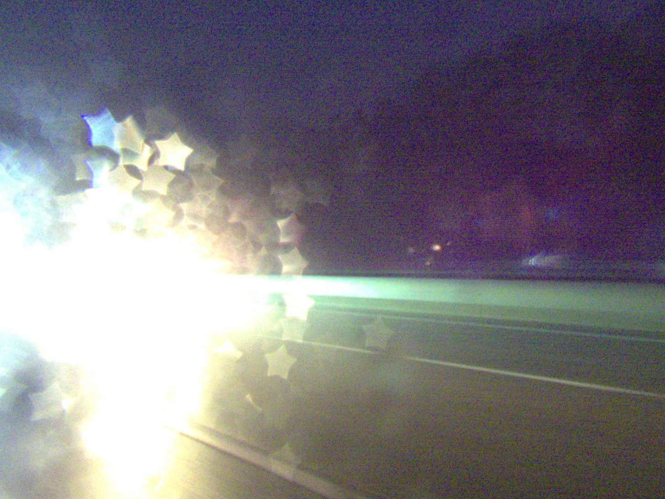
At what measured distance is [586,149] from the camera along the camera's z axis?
4950 cm

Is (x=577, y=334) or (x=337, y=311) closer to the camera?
(x=577, y=334)

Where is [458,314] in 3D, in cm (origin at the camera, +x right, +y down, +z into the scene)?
(319, 160, 1165)

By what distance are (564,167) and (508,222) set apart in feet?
24.7

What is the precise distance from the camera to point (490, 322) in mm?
11108

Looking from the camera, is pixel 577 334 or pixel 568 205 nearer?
pixel 577 334

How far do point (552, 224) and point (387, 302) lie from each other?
30487 millimetres

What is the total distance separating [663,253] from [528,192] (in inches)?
447

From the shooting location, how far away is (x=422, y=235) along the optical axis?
47116 millimetres

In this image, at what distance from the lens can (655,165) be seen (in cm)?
4492

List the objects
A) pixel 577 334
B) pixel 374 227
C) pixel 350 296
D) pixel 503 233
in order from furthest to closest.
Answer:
pixel 374 227 > pixel 503 233 > pixel 350 296 > pixel 577 334

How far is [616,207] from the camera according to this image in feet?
118

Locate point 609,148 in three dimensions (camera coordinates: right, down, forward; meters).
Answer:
(28.59, -10.13, 48.23)

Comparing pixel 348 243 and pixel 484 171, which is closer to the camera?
pixel 348 243

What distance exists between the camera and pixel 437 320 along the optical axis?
11.9 metres

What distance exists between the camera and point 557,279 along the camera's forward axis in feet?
34.3

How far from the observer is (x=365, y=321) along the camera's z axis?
35.3 ft

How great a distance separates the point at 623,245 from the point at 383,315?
29.7m

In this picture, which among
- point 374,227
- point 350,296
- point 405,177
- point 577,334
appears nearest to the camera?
point 577,334

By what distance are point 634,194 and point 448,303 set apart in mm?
36923

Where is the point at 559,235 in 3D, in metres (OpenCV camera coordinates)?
(18.77, -1.14, 38.37)

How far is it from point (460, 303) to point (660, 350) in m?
4.96

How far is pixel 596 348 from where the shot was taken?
749cm
